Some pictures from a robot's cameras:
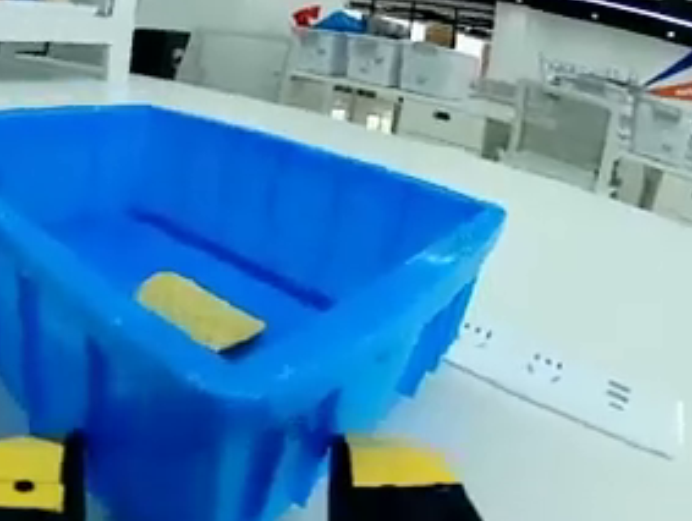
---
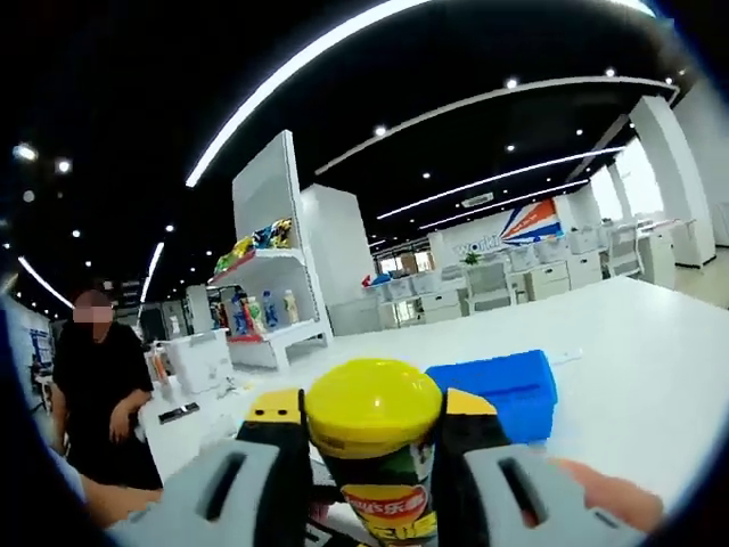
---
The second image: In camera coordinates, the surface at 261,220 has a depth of 54.5 in.
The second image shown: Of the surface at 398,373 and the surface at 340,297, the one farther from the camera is the surface at 340,297.
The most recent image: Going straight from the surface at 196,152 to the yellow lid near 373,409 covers 116.6 in.
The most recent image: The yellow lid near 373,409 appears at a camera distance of 3.1 in.
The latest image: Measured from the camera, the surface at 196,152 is 71.8 in away.
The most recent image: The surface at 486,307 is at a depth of 84.9 in.
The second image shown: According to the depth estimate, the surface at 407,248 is 219.6 in from the camera.
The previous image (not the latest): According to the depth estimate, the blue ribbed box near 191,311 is 8.2 in from the camera.
